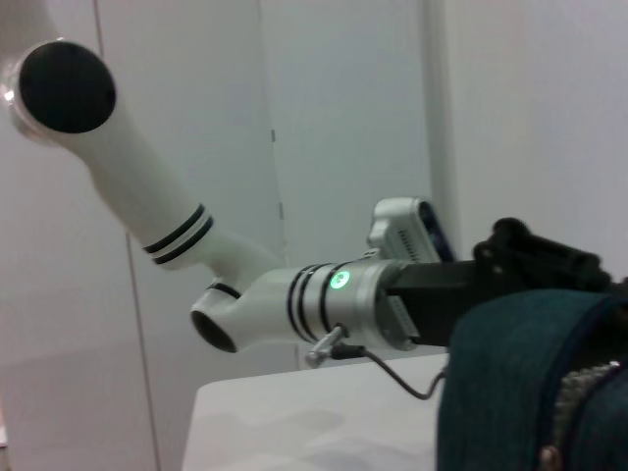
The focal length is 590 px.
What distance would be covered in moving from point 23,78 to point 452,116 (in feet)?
3.730

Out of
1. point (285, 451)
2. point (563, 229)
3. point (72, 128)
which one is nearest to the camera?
point (72, 128)

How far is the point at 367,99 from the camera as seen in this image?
1445 mm

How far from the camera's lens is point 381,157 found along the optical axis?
4.779ft

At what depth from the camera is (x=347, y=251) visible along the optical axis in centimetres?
149.3

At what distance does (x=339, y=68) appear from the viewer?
144.5 centimetres

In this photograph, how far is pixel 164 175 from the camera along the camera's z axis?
44.8 centimetres

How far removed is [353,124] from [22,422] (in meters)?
1.153

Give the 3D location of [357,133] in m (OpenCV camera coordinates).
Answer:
(0.091, -0.255, 1.457)

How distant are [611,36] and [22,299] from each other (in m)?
1.425

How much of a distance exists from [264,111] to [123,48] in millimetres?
375

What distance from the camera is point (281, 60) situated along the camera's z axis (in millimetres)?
1459

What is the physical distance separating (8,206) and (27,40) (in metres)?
1.244

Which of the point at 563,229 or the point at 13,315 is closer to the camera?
the point at 563,229

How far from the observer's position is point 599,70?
808 millimetres

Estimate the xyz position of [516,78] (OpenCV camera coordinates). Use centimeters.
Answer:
(34.4, -28.0, 105.1)

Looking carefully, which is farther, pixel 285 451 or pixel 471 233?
pixel 471 233

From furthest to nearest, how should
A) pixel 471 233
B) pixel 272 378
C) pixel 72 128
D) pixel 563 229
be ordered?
1. pixel 471 233
2. pixel 563 229
3. pixel 272 378
4. pixel 72 128

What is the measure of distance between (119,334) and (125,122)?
4.034 feet

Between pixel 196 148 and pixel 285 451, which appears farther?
pixel 196 148

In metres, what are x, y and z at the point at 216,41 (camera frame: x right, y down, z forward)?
(-0.255, -0.481, 1.466)

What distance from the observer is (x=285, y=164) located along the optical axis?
148.4cm

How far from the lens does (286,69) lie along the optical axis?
1460 mm
